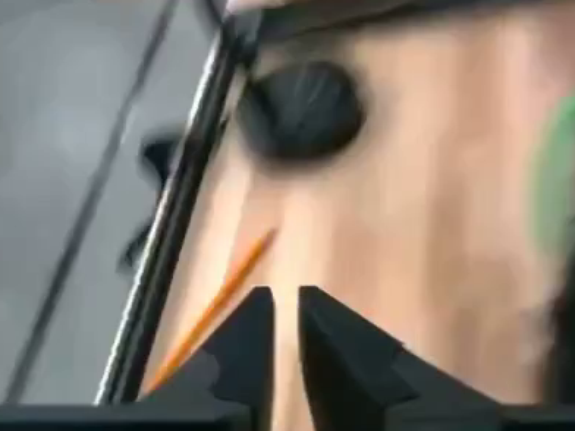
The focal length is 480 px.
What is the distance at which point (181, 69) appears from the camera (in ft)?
6.841

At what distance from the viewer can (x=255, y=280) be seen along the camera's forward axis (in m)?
0.395

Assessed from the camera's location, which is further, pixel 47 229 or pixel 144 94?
pixel 144 94

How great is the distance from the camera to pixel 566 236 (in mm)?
332

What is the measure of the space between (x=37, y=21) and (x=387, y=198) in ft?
10.772

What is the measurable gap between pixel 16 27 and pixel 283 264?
3.410 m

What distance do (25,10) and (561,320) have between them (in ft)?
12.040

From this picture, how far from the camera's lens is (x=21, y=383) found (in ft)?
4.918

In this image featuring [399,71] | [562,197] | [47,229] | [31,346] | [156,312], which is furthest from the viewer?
[47,229]

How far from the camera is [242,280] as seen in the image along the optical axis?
1.311 feet

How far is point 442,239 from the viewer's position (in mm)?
361

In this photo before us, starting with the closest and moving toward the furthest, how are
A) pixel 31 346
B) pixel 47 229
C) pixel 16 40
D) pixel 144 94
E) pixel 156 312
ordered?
pixel 156 312, pixel 31 346, pixel 47 229, pixel 144 94, pixel 16 40

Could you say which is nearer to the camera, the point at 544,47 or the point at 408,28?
the point at 544,47

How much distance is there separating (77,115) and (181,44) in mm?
606

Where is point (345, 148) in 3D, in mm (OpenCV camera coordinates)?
(51, -60, 438)

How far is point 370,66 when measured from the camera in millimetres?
484

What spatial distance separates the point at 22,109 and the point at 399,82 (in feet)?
8.316

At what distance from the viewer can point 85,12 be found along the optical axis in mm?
2746

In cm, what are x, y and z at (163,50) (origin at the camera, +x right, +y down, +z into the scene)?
(-59.5, -78.9, 223.4)

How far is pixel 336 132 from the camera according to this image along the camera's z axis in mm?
418

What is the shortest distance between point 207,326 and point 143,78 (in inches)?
79.73

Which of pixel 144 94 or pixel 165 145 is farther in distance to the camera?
pixel 144 94

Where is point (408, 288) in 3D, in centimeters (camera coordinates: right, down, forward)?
(8.6, 5.2, 35.0)
